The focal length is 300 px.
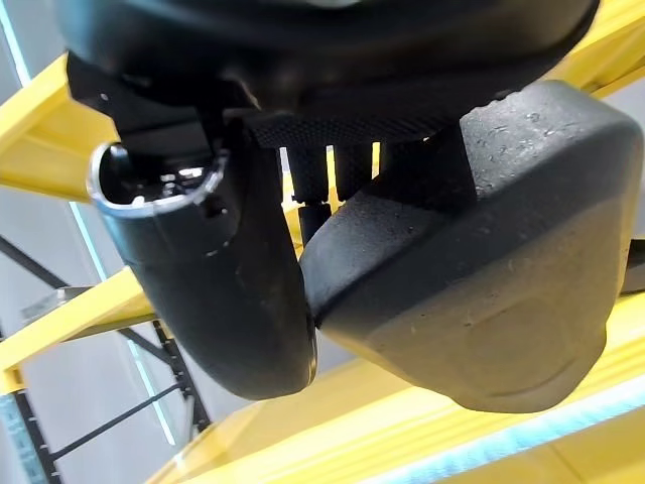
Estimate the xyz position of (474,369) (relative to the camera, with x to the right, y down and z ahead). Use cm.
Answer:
(4.9, 3.9, 9.8)

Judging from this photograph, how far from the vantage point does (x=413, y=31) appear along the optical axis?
42 millimetres

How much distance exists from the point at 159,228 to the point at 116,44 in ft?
0.09

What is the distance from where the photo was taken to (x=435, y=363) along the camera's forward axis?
9.5 centimetres

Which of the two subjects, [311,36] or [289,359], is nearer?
[311,36]

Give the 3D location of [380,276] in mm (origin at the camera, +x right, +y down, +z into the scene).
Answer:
(15, 7, 76)

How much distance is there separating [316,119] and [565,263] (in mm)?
73

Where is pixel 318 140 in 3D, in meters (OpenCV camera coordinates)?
(-0.001, -0.022, 0.061)

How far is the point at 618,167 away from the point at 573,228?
1.5cm

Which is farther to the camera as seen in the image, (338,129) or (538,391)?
(538,391)

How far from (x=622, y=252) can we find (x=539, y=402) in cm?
6.3

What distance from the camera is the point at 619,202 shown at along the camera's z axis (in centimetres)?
7.0

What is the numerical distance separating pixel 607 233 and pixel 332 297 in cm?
7.1

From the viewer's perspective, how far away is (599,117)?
64 mm

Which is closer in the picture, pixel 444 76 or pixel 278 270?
pixel 444 76

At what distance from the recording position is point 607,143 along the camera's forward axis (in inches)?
2.46

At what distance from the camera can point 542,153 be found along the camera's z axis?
6.4 centimetres

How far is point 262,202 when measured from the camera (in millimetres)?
62

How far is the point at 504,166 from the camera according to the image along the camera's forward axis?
6.7cm

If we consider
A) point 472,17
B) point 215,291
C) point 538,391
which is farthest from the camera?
point 538,391

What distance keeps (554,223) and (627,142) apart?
0.02 meters

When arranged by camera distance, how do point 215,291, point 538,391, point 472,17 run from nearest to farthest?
1. point 472,17
2. point 215,291
3. point 538,391

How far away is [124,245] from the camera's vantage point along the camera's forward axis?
56 mm
